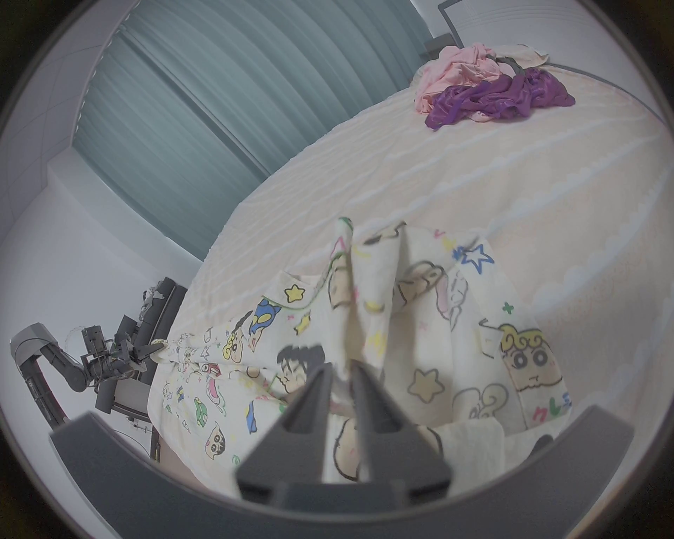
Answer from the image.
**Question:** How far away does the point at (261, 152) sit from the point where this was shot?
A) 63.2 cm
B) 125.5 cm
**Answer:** B

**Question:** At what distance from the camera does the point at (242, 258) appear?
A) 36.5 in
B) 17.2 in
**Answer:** B

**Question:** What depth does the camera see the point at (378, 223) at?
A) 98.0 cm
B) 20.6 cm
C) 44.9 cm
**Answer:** B

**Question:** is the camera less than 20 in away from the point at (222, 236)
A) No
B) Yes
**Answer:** A

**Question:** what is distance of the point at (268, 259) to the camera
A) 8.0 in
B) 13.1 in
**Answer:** B

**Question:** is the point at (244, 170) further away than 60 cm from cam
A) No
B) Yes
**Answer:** B

